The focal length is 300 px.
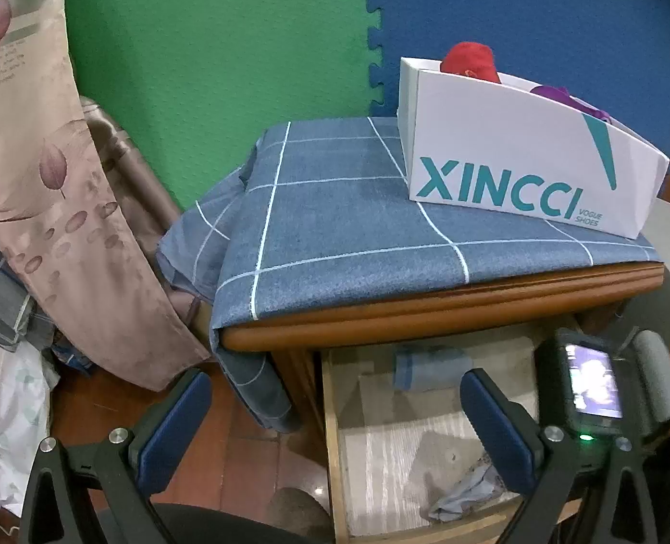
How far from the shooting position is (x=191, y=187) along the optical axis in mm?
571

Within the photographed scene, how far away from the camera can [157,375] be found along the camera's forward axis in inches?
21.67

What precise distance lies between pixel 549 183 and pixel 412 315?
181 mm

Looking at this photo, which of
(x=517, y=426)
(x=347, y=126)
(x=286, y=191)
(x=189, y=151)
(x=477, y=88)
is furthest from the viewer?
(x=189, y=151)

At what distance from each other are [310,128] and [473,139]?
0.923ft

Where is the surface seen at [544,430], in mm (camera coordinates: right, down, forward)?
(60, 45, 60)

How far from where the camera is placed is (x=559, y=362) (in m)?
0.177

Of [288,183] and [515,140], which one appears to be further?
[288,183]

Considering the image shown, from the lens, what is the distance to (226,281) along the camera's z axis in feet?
0.621

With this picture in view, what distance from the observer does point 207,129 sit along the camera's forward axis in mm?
502

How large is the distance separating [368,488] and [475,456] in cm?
13.6

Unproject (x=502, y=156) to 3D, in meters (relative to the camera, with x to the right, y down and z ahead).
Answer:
(0.136, -0.096, 0.200)

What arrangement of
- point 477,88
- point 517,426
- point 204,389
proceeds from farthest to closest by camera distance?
point 477,88 → point 204,389 → point 517,426

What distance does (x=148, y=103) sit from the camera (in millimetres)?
451

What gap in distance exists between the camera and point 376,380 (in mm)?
363

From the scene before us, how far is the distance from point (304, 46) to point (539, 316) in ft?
1.742

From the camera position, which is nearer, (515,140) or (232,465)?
(515,140)

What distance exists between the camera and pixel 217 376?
0.645 meters

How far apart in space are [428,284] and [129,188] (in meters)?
0.653

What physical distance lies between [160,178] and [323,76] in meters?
0.403

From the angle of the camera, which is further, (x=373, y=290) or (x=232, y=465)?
(x=232, y=465)

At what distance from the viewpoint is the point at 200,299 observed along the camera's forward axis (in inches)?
20.05

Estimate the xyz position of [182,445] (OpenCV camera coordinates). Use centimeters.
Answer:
(-5.1, 5.7, 7.6)
